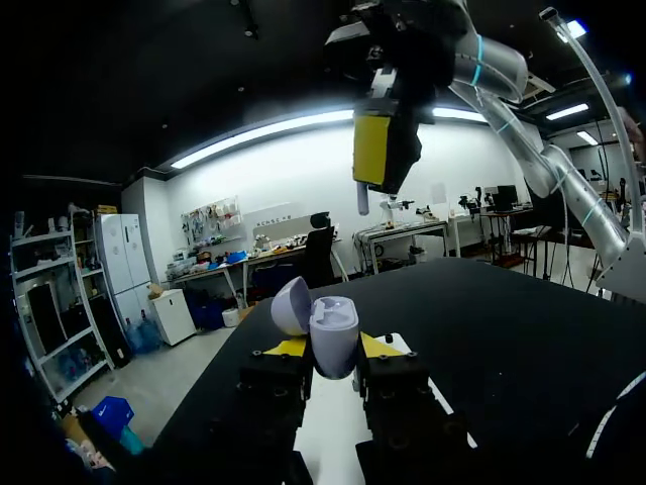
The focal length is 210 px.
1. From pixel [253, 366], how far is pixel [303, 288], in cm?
Roughly 5.7 centimetres
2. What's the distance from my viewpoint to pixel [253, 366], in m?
Roughly 0.073 metres
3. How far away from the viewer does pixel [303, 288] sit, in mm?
Roughly 122 millimetres
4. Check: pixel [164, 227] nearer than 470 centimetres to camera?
Yep
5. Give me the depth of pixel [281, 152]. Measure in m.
Roughly 2.970 metres
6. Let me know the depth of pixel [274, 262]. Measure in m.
Roughly 2.743 metres
